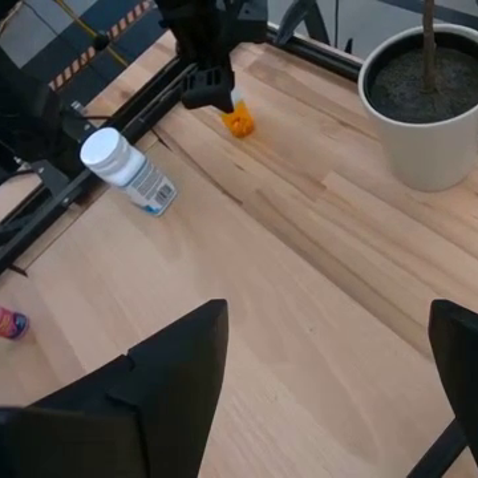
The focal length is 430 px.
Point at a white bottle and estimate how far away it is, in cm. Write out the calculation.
Position in the image: (114, 159)
Endpoints: (89, 137), (167, 205)
Apparent span = sqrt((167 - 89)^2 + (205 - 137)^2) = 103 px
True span: about 8.9 cm
Distance = focal length * true span / apparent span = 430 * 8.9 / 103 = 37.2 cm
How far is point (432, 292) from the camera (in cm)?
45.6
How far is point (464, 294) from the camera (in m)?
0.446
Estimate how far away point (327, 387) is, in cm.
29.8
